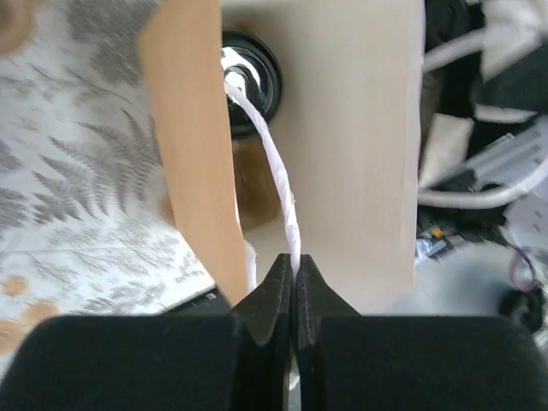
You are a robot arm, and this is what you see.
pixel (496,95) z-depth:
0.178 m
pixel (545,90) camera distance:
0.170 m
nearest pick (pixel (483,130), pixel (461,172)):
pixel (483,130)
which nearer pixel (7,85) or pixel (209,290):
pixel (7,85)
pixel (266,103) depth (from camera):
0.312 m
